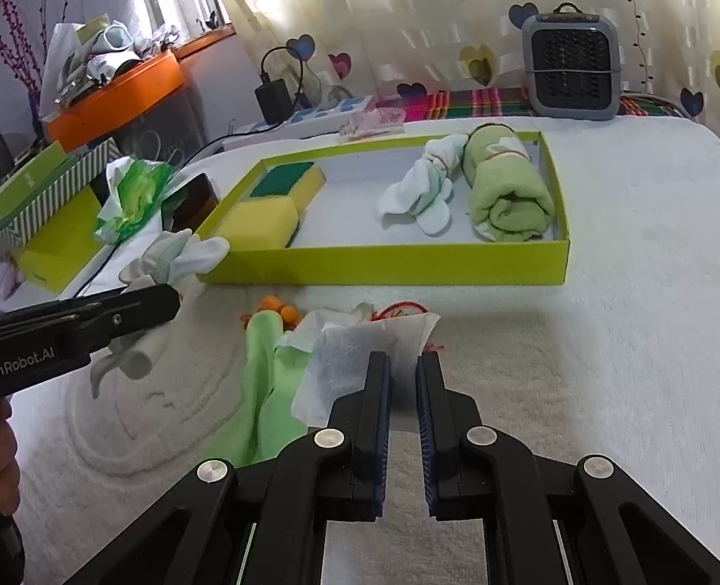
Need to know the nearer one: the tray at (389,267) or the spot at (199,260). The spot at (199,260), I think.
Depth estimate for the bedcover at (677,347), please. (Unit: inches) 5.7 in from the camera.
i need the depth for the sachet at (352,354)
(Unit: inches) Close to 5.4 in.
